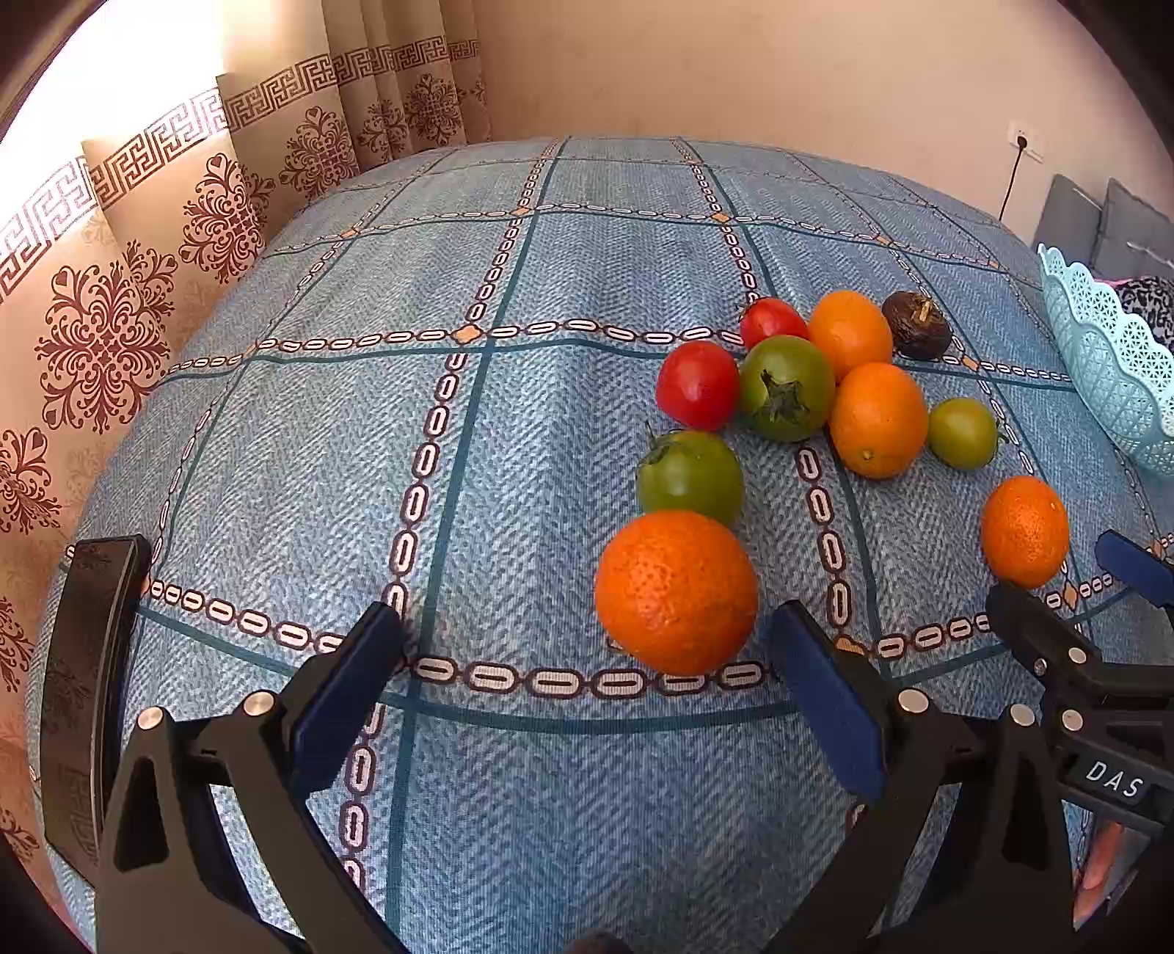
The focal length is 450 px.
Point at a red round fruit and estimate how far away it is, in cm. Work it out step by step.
Position in the image: (698, 376)
Opposite edges: (659, 375), (738, 394)
Apparent span = √((738 - 659)² + (394 - 375)²) = 81 px
Actual span ≈ 2.5 cm
Distance = focal length · actual span / apparent span = 450 · 2.5 / 81 = 13.9 cm
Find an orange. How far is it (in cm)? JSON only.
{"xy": [674, 581], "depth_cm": 8.4}
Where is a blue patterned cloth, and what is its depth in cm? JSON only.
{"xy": [409, 415], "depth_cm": 15.2}
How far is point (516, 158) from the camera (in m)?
0.32
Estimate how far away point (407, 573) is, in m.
0.12
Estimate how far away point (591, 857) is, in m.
0.08
